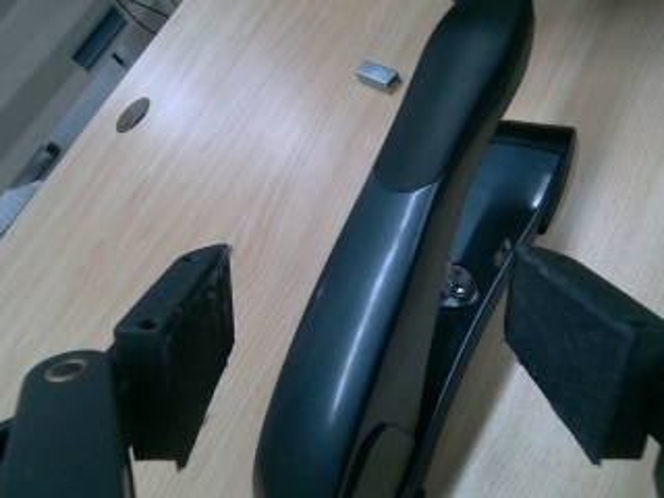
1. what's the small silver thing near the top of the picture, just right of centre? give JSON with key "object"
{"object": "small block of staples"}
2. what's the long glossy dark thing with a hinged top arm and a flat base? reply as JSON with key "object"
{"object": "stapler"}
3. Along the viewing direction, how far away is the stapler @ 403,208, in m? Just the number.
0.147
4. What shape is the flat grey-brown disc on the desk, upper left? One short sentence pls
It's round, and looks oval from this angle.
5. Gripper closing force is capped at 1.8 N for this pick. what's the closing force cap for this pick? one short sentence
The closing force is capped at 1.8 N.
